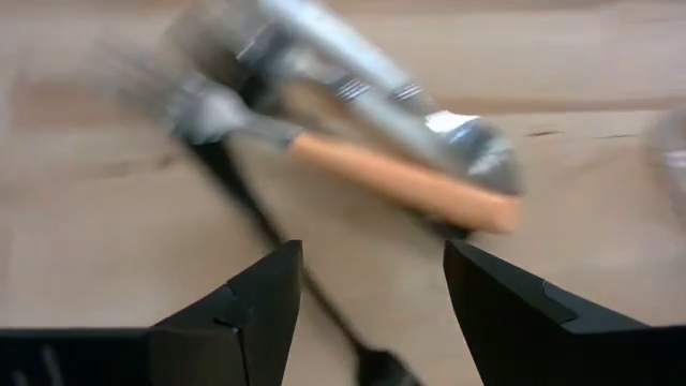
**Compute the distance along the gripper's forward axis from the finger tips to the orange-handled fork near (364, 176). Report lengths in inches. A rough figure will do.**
2 in

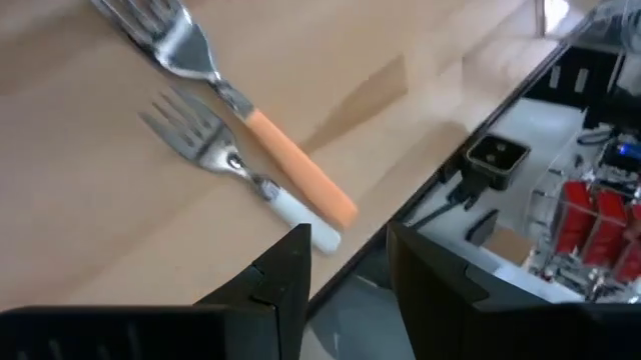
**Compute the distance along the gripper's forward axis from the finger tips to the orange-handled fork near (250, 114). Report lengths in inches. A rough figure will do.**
3 in

